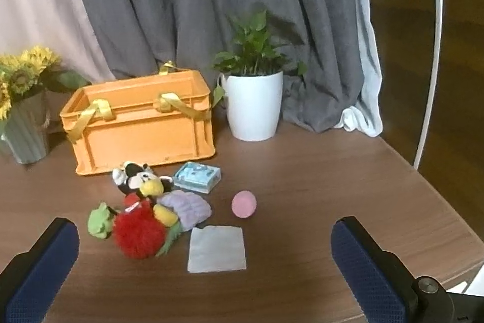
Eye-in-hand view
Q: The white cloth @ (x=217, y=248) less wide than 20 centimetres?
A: Yes
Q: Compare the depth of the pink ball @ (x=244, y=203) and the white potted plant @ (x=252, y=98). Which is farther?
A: The white potted plant
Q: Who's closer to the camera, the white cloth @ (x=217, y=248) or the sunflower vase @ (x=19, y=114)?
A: The white cloth
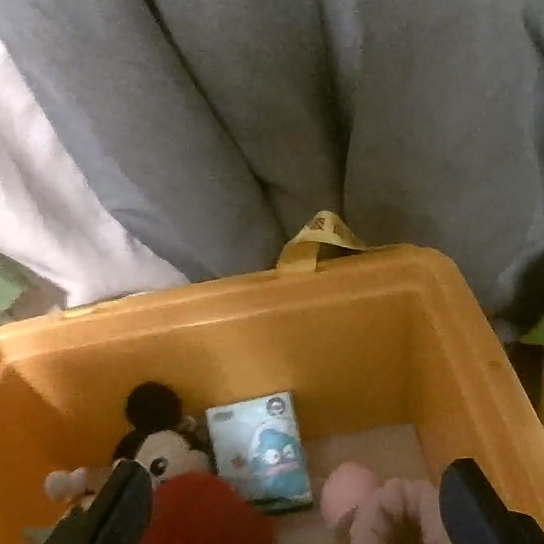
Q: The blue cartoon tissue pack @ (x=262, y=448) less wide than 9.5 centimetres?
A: Yes
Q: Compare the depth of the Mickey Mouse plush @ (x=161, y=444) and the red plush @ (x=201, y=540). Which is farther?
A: The Mickey Mouse plush
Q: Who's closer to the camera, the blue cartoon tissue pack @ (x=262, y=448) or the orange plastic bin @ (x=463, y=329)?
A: The orange plastic bin
